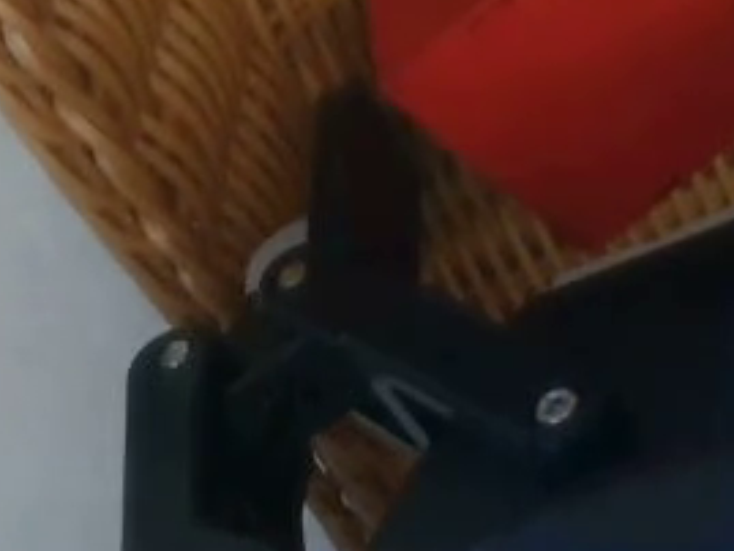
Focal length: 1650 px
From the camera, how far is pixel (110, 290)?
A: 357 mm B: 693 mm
A
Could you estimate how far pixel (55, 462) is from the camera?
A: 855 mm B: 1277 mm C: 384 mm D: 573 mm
C
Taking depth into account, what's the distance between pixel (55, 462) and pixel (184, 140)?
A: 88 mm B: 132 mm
B
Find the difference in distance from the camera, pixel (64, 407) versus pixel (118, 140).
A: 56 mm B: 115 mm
B
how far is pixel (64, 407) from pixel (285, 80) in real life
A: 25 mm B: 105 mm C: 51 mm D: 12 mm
B
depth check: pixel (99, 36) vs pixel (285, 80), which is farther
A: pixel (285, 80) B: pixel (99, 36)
A
